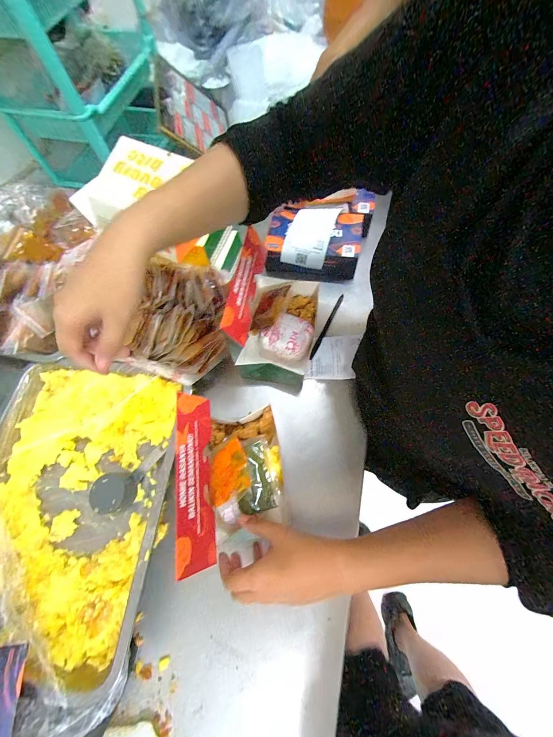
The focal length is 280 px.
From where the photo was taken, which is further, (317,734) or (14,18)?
(14,18)

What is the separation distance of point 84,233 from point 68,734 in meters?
0.801

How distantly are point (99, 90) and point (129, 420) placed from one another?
66.9 centimetres

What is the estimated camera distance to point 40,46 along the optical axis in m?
0.447

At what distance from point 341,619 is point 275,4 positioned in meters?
1.449

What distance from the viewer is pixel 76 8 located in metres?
0.494

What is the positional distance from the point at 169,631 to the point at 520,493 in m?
0.435

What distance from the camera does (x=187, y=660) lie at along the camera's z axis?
0.347 meters

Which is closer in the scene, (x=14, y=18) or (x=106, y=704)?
(x=106, y=704)

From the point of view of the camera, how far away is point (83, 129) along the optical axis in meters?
0.526

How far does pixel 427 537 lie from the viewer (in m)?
0.281

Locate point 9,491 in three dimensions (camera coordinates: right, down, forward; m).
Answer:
(-0.405, 0.187, 0.418)

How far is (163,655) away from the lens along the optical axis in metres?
0.347

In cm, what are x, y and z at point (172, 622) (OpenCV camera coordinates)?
(-13.8, 33.6, 36.4)

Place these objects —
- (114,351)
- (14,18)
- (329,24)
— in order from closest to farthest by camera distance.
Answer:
(114,351) → (14,18) → (329,24)

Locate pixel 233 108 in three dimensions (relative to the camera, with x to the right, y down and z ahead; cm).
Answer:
(-10.7, -64.4, 68.2)

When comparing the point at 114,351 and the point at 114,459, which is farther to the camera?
the point at 114,459

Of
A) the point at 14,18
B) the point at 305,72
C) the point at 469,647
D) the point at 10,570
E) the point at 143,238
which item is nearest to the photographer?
the point at 143,238

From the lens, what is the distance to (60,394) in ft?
1.482

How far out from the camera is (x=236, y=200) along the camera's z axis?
0.939ft

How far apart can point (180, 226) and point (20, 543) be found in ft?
1.569

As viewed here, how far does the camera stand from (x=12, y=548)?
37.7cm

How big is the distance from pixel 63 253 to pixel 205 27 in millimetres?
730
